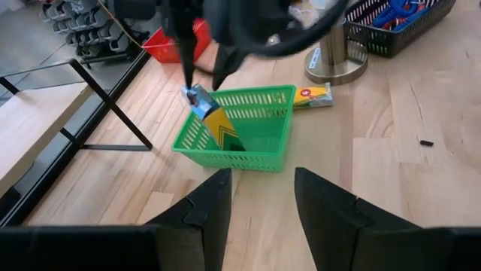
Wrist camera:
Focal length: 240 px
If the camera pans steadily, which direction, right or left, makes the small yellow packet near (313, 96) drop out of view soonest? left
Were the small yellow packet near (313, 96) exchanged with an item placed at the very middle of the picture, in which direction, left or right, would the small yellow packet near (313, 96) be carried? left
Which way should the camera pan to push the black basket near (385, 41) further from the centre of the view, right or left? left
